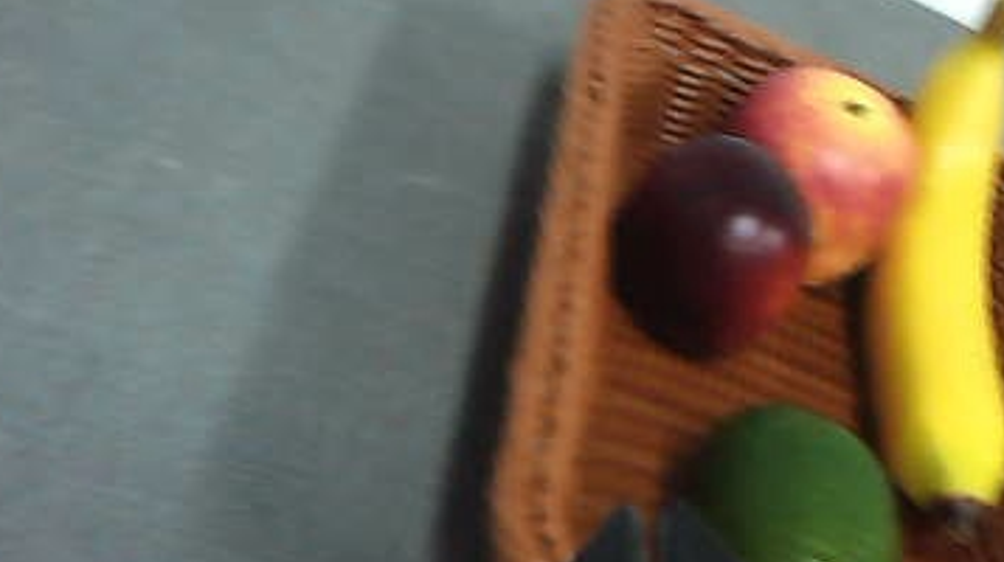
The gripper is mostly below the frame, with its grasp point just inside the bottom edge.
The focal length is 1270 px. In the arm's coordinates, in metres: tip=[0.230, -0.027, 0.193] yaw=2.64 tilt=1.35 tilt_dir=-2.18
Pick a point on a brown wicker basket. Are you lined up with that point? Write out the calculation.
Brown wicker basket: at (580, 377)
Where the gripper would land if lowered vertically: below the picture
Offset right in the picture ≈ 0.029 m
Offset up in the picture ≈ 0.145 m
Picture right, in the arm's axes = (cos(yaw), sin(yaw)) = (cos(2.64), sin(2.64)) = (-0.877, 0.481)
Picture up, in the arm's axes = (-sin(yaw), cos(yaw)) = (-0.481, -0.877)
Move = offset right · picture right + offset up · picture up = 0.029 · (-0.877, 0.481) + 0.145 · (-0.481, -0.877) = (-0.095, -0.113) m
New position = tip + move = (0.230, -0.027) + (-0.095, -0.113) = (0.135, -0.140) m
Length of the move = √((-0.095)² + (-0.113)²) = 0.148 m
Lined up (within 0.02 m)? 0.148 ≥ 0.02, so no
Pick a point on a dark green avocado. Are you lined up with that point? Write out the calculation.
Dark green avocado: at (802, 526)
Where the gripper would land if lowered vertically: below the picture
Offset right in the picture ≈ 0.087 m
Offset up in the picture ≈ 0.122 m
Picture right, in the arm's axes = (cos(yaw), sin(yaw)) = (cos(2.64), sin(2.64)) = (-0.877, 0.481)
Picture up, in the arm's axes = (-sin(yaw), cos(yaw)) = (-0.481, -0.877)
Move = offset right · picture right + offset up · picture up = 0.087 · (-0.877, 0.481) + 0.122 · (-0.481, -0.877) = (-0.135, -0.065) m
New position = tip + move = (0.230, -0.027) + (-0.135, -0.065) = (0.095, -0.092) m
Length of the move = √((-0.135)² + (-0.065)²) = 0.150 m
Lined up (within 0.02 m)? 0.150 ≥ 0.02, so no
